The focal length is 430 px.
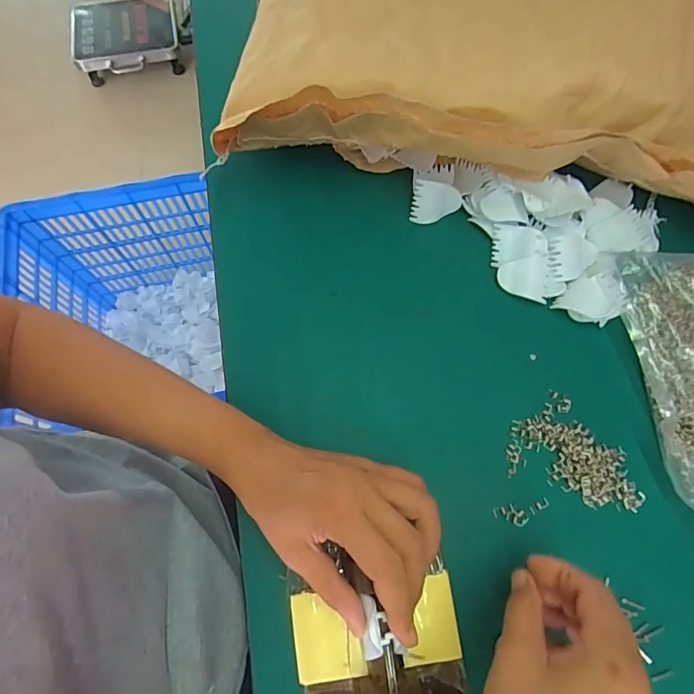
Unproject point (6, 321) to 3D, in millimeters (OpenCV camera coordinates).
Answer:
(-241, -18, 307)

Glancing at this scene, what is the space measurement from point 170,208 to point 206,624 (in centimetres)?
76.2

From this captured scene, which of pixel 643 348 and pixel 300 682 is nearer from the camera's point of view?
pixel 300 682

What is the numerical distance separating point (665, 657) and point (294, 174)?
18.63 inches

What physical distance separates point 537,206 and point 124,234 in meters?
0.841

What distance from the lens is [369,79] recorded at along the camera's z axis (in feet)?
1.172

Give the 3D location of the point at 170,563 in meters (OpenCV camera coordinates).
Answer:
(-0.149, 0.183, 0.366)

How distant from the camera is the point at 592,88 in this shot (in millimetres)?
349

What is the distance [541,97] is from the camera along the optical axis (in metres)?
0.347

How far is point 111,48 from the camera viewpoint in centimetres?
134.6

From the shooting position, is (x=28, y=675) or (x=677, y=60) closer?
(x=28, y=675)

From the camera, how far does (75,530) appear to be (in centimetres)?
23.0

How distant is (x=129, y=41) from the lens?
1314 millimetres

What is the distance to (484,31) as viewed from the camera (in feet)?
1.204

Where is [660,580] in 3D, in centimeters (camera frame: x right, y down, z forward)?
(22.3, 16.6, 30.7)

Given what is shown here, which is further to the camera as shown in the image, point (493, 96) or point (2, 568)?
point (493, 96)

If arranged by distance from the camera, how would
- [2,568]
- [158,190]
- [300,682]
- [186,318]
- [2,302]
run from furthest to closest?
[186,318] → [158,190] → [2,302] → [300,682] → [2,568]

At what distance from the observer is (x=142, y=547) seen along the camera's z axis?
32.0cm

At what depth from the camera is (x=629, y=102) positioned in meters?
0.360

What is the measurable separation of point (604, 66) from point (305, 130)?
24.5cm

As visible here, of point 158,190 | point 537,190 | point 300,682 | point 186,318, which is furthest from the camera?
point 186,318

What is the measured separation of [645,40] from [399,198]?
0.728 ft

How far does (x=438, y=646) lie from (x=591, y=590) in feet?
0.349
